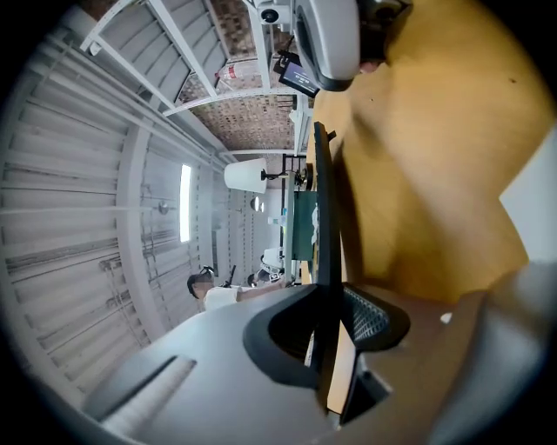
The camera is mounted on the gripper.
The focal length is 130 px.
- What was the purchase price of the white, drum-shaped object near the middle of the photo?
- The photo does not show its price.
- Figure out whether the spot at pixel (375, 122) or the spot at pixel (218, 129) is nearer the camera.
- The spot at pixel (375, 122)
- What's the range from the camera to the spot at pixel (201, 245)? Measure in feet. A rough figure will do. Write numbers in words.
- Eight feet
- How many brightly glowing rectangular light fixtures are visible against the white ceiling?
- One.
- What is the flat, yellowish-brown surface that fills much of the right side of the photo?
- A tabletop.
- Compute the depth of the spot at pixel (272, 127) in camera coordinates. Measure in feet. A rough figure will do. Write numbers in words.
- Seven feet
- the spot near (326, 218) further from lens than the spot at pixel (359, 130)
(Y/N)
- N
